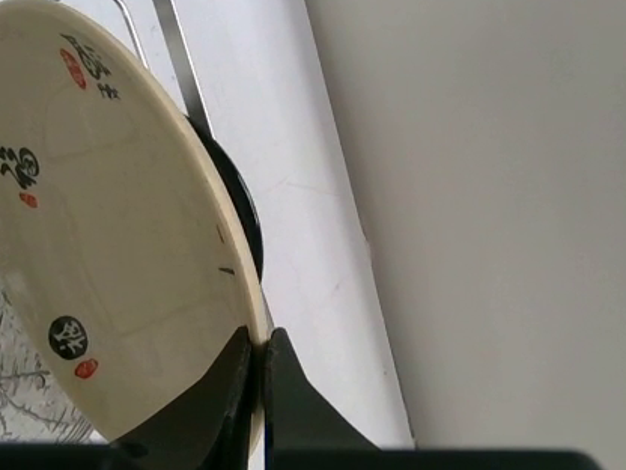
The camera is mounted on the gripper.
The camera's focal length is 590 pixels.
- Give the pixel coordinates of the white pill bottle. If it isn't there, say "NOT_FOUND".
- NOT_FOUND
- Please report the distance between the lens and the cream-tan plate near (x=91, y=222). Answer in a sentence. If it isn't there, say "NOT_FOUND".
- The cream-tan plate near (x=91, y=222) sits 18.6 centimetres from the camera.
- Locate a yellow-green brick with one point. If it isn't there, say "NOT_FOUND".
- NOT_FOUND
